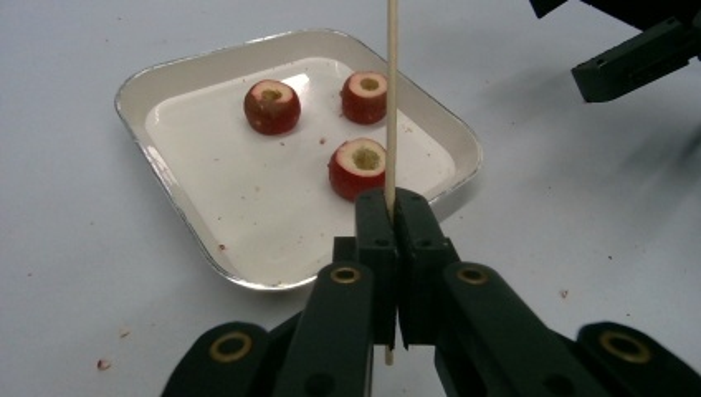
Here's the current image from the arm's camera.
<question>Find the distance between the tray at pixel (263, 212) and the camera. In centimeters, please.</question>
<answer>16.5</answer>
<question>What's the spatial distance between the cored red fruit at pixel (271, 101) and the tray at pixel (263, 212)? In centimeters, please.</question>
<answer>6.0</answer>
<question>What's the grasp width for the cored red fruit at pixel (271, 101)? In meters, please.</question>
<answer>0.029</answer>
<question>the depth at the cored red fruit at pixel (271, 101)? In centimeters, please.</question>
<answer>18.5</answer>
